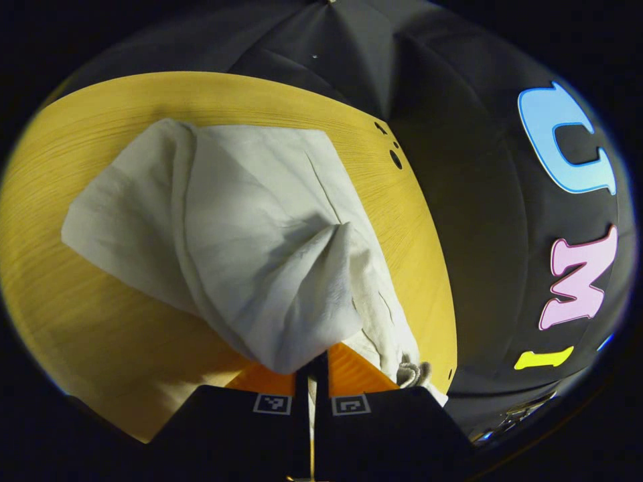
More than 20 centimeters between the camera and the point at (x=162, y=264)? No
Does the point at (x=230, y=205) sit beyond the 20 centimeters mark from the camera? No
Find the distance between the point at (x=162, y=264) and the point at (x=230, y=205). 6.3 centimeters
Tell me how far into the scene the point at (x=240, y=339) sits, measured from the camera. 10.9 centimeters
